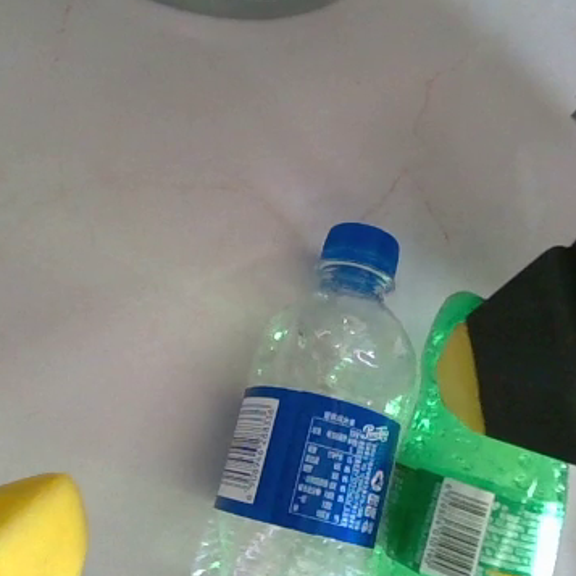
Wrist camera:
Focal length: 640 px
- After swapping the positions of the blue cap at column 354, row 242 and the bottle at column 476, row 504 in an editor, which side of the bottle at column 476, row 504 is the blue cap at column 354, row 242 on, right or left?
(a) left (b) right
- (b) right
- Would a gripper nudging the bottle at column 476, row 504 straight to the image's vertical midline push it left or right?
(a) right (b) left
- (b) left
